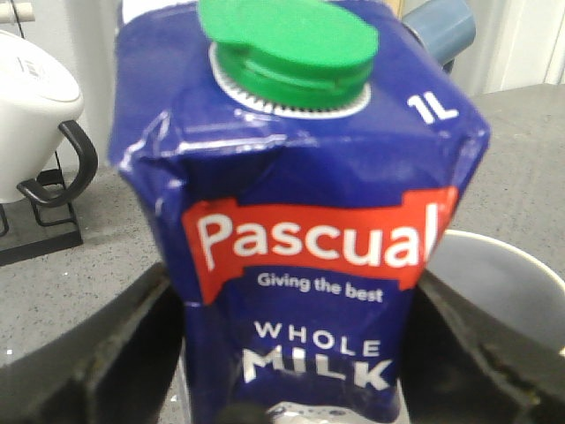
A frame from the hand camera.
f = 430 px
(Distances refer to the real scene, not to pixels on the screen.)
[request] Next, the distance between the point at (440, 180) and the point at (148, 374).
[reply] It's about 67 mm.
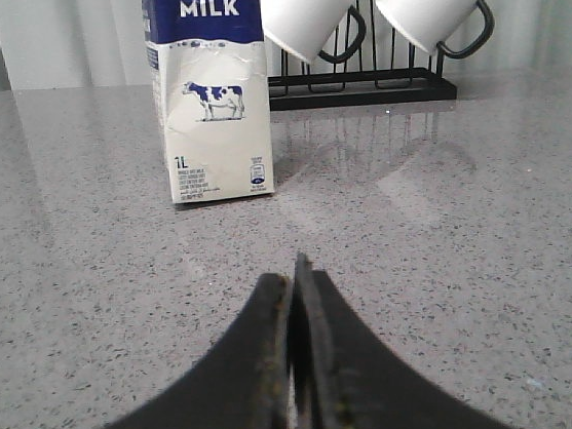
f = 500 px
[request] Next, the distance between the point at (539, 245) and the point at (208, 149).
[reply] It's about 213 mm.
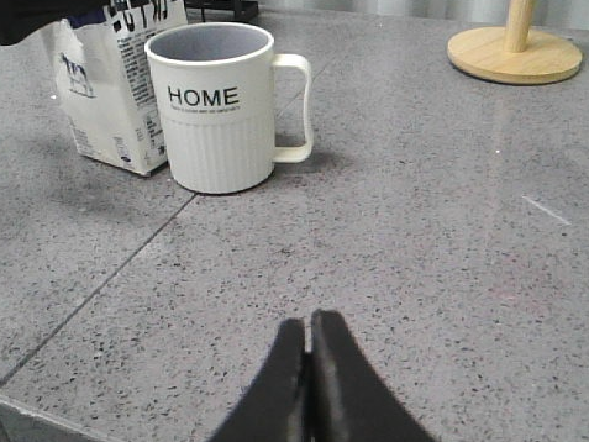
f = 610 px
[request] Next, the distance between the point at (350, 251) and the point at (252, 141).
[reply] It's about 103 mm.
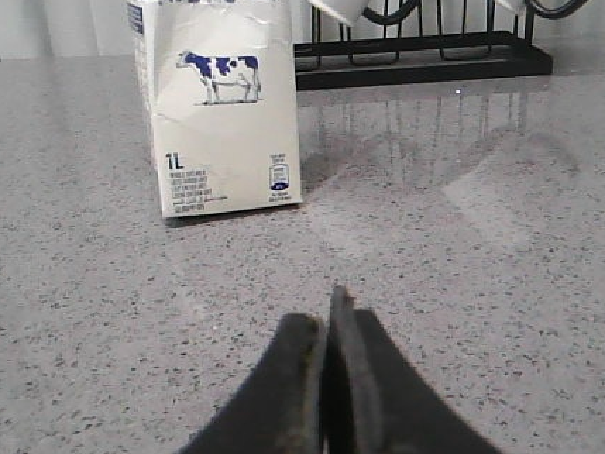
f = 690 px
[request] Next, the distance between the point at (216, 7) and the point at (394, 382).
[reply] It's about 262 mm.
